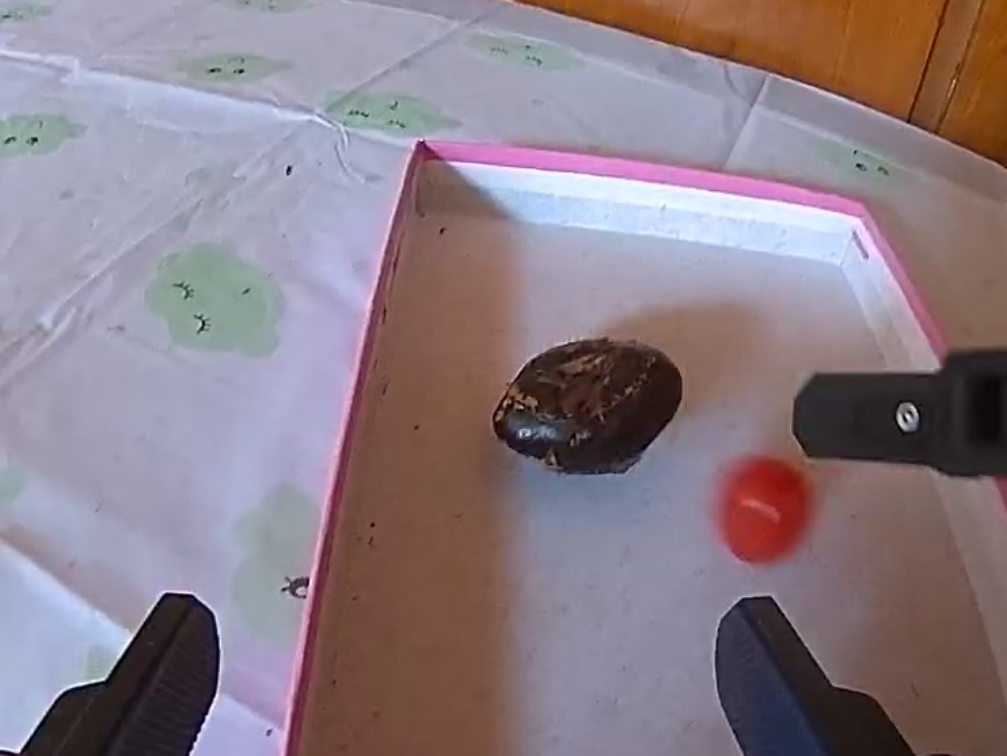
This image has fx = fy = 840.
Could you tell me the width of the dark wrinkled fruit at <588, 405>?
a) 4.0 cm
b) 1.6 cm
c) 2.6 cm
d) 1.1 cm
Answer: a
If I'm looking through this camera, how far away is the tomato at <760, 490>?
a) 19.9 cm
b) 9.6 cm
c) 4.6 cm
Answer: a
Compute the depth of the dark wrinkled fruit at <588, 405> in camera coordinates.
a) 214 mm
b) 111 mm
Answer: a
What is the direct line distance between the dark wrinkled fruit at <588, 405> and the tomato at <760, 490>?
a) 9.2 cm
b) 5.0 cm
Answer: b
